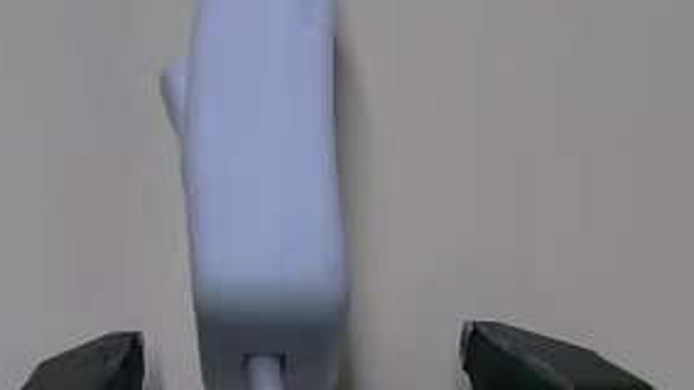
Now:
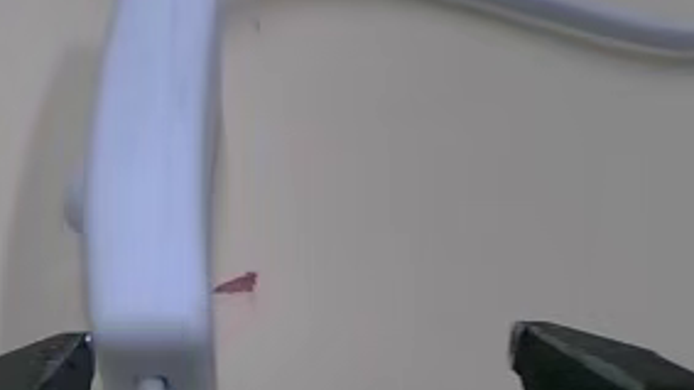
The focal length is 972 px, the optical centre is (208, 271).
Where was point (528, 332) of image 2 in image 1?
on the gripper
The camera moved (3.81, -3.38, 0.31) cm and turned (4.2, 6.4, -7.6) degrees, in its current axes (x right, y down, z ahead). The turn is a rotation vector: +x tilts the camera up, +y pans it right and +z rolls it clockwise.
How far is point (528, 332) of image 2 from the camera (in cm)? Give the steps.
Match in image 1: it moves with the camera, so can't triangulate
Estimated depth ~ 9.9 cm
